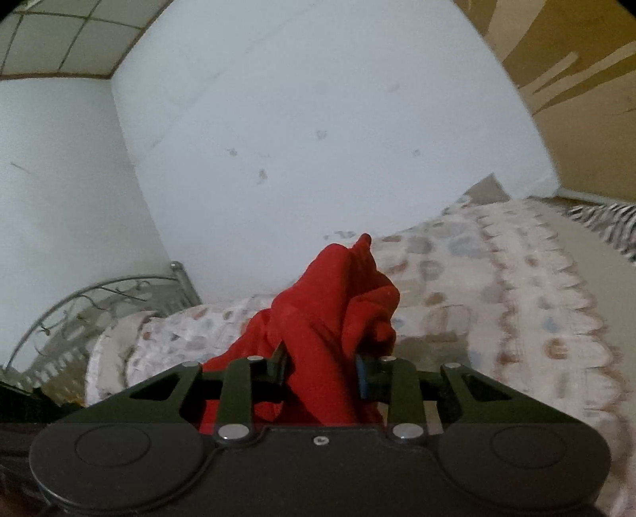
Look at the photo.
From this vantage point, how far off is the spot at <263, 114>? 4.7 ft
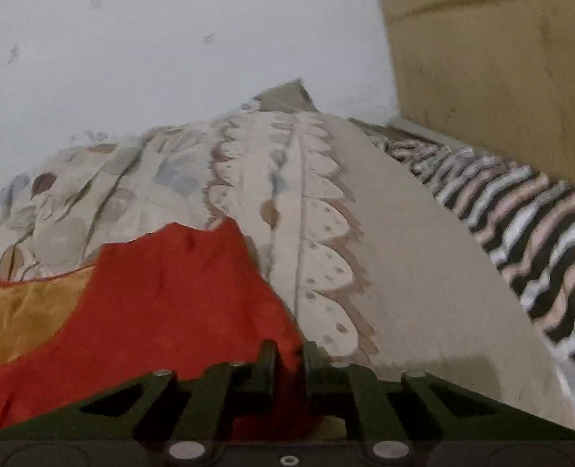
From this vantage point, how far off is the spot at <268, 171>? 1.1 ft
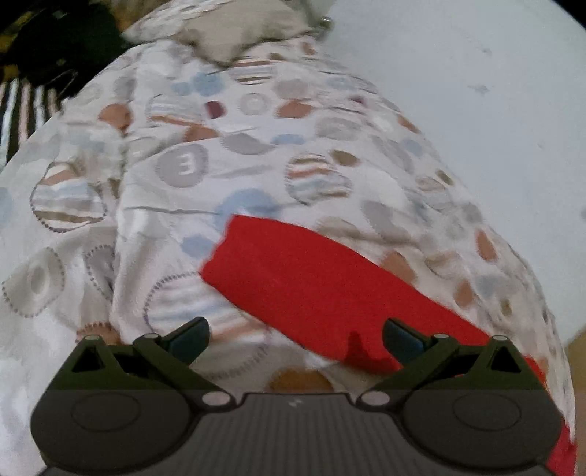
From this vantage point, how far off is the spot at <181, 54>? 1.2 ft
